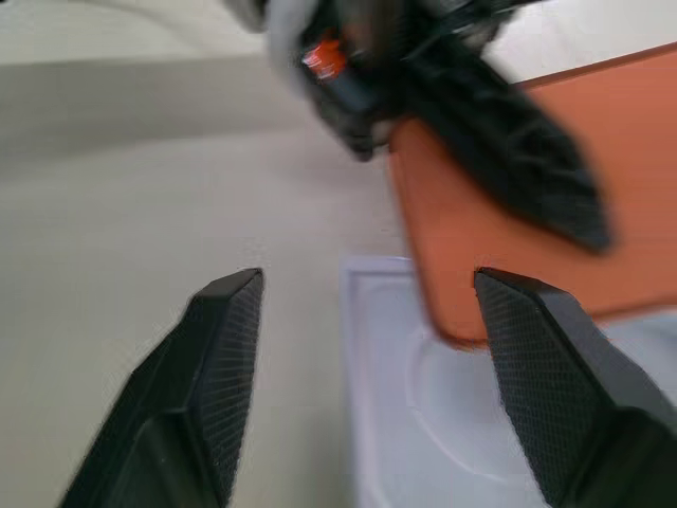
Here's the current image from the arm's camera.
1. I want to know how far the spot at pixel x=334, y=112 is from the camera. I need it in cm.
About 13.0 cm.
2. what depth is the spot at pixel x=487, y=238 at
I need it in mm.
About 120 mm.
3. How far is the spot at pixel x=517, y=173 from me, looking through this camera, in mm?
About 112 mm.
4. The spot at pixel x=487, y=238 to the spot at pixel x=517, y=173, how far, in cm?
About 2.0 cm.
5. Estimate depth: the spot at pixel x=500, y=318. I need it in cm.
About 8.8 cm.
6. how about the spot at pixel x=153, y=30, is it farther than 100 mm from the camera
Yes.
